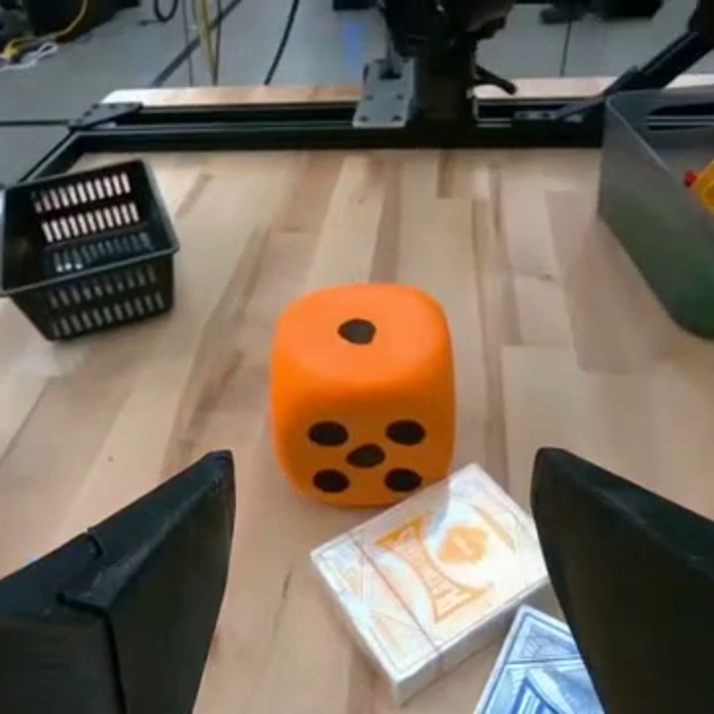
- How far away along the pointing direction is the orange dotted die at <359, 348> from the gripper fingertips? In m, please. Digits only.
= 0.167
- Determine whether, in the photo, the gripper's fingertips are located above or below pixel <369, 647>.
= above
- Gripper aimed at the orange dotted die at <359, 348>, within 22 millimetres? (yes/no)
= no
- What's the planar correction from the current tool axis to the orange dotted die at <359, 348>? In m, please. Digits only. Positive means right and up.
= [0.002, -0.034]
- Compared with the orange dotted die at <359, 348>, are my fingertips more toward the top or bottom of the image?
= bottom
